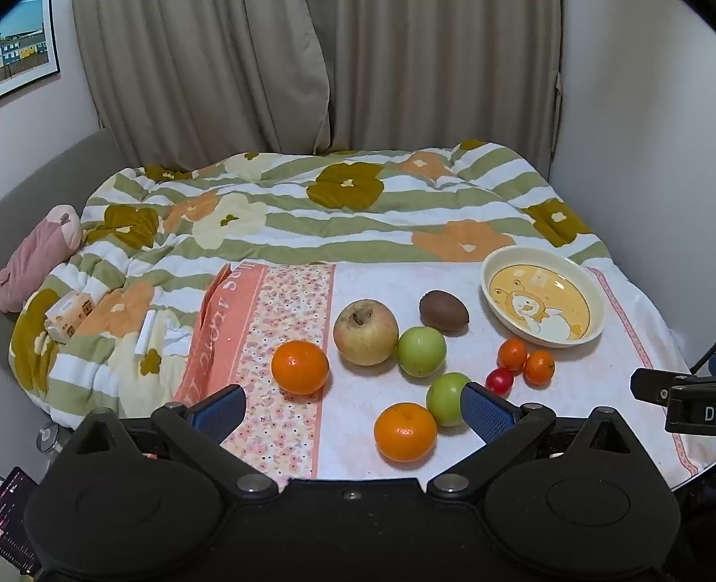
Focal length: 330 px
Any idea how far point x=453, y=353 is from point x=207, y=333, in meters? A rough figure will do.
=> Approximately 0.30 m.
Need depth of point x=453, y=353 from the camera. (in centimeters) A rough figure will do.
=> It's 38 cm away.
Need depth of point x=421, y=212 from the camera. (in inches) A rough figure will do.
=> 35 in, roughly.
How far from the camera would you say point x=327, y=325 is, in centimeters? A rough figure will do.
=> Estimated at 42 cm.
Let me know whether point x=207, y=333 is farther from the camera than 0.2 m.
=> yes
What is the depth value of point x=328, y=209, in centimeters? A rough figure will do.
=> Approximately 97 cm.
